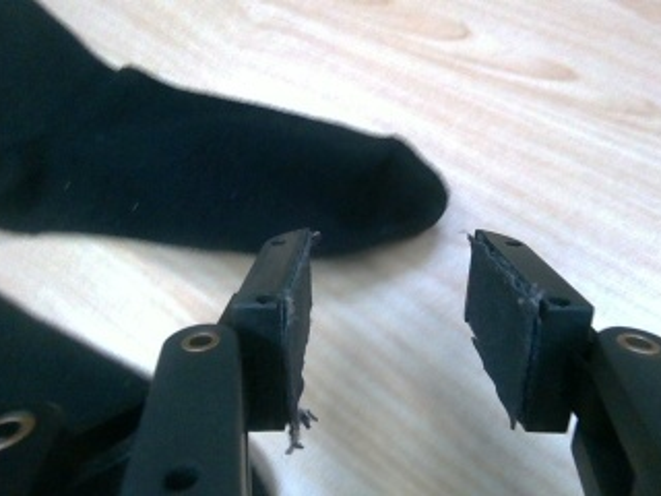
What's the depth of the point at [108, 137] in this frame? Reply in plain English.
It's roughly 19.0 centimeters from the lens.
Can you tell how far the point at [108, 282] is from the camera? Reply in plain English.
16.8 centimeters or so.
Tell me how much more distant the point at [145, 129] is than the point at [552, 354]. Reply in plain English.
11.6 centimeters, approximately.
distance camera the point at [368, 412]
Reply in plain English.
About 14.2 centimeters from the camera.
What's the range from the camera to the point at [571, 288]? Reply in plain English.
The camera is 7.5 centimeters from the point at [571, 288].
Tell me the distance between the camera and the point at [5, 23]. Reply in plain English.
I'd say 22.1 centimeters.
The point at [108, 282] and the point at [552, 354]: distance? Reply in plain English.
Best guess: 15.2 centimeters.
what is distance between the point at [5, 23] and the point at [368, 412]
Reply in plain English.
Just about 24.6 centimeters.
